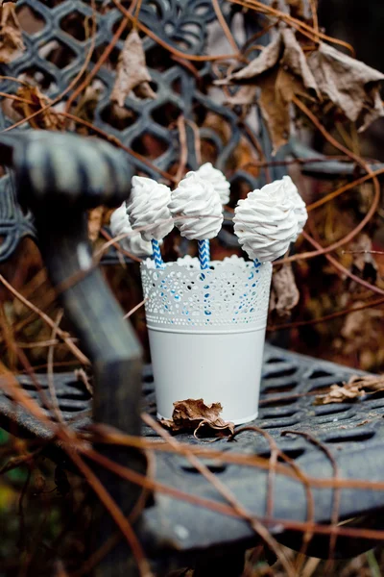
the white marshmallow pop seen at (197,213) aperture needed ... 3.7 centimetres
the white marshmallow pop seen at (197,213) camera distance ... 75.1 centimetres
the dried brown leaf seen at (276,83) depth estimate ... 92.3 centimetres
